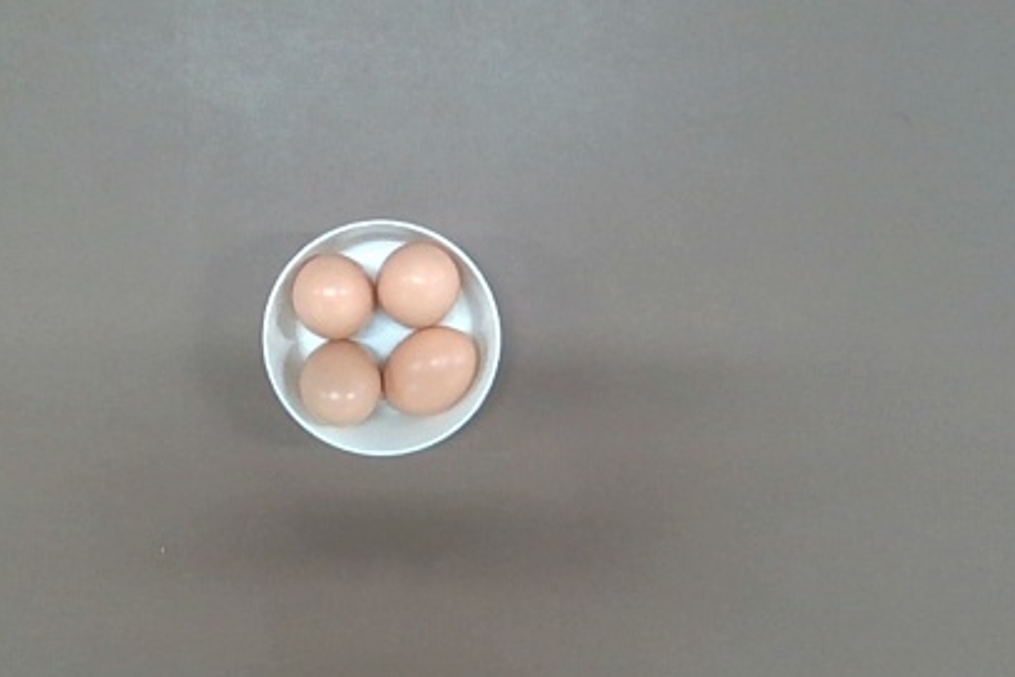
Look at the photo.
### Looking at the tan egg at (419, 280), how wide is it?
4.1 cm or so.

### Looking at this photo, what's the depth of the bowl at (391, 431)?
50.6 cm.

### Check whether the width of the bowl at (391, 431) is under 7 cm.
no

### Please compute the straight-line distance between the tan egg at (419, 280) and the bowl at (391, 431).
They're about 8.3 cm apart.

